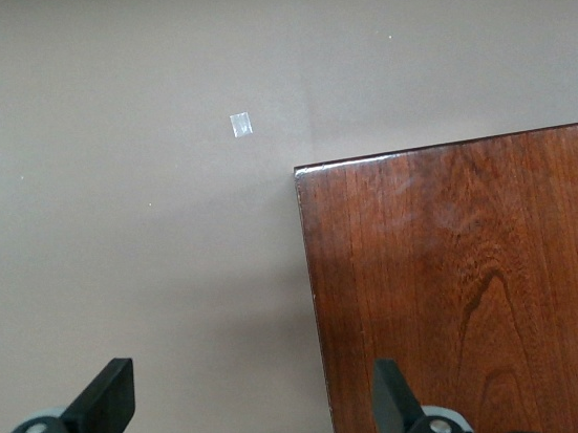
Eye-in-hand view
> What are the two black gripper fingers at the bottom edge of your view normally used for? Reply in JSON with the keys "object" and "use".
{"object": "gripper fingers", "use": "grasping and holding objects"}
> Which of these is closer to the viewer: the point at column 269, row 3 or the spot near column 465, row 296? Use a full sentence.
Weighing the point at column 269, row 3 against the spot near column 465, row 296 for camera distance, the nearer is the spot near column 465, row 296.
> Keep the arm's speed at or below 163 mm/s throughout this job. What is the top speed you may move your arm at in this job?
The top speed for this job is 163 mm/s.
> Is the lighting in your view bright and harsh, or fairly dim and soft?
The lighting is fairly dim and soft, with blurry-edged shadows on the grey surface.
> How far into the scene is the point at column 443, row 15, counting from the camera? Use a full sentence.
The camera's distance to the point at column 443, row 15 comes out to 53.5 cm.
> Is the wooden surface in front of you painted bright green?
No, it is a glossy reddish brown with visible wood grain.
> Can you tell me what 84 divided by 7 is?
84 divided by 7 is 12.
